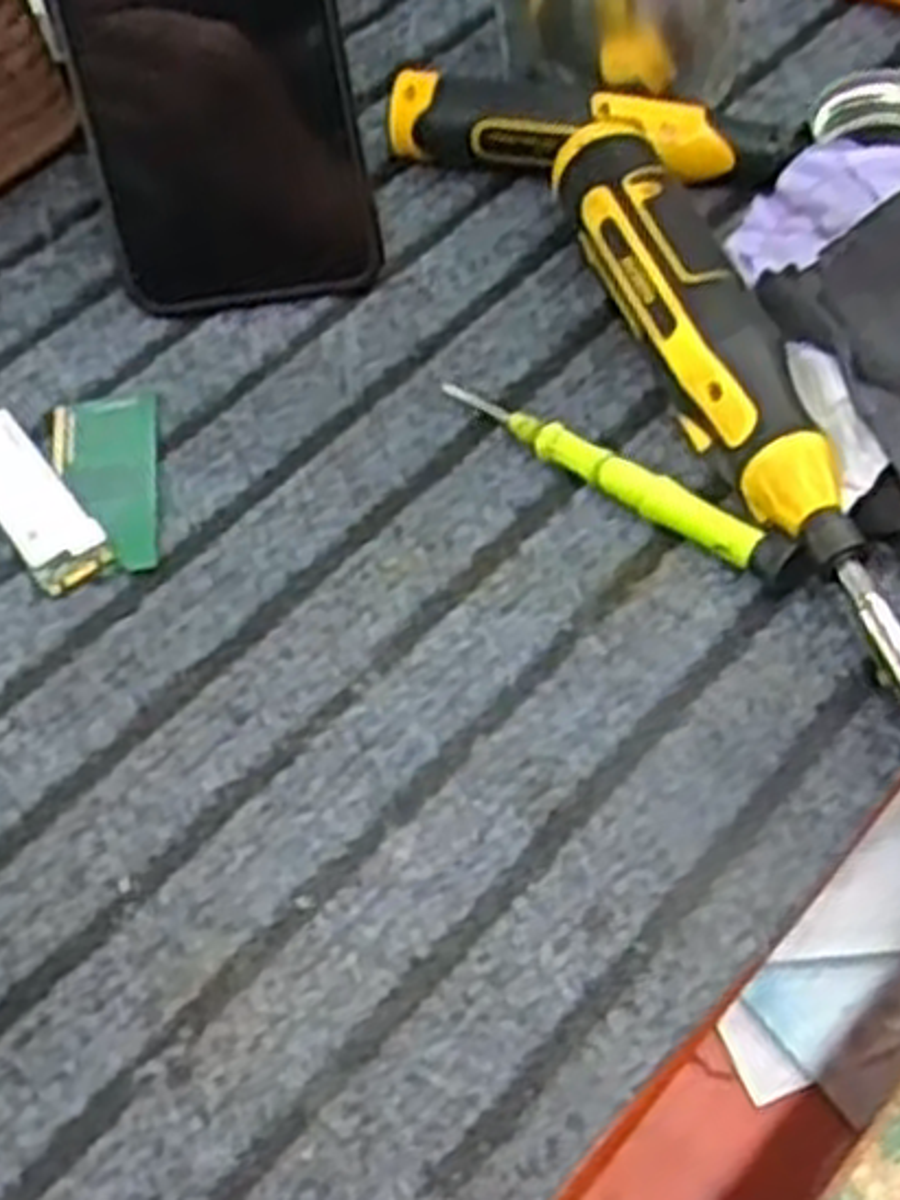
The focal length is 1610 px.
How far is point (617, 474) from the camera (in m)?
0.451
